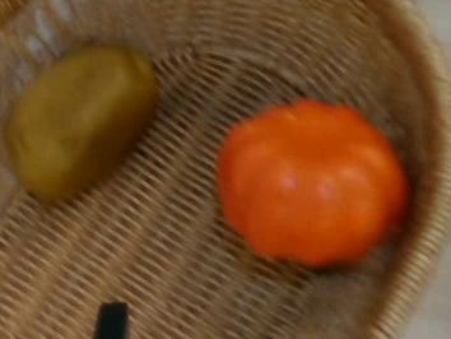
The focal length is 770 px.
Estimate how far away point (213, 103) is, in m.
0.42
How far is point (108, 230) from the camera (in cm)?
41.0
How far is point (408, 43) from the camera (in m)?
0.34
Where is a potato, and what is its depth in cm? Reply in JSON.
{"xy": [80, 115], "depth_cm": 37.7}
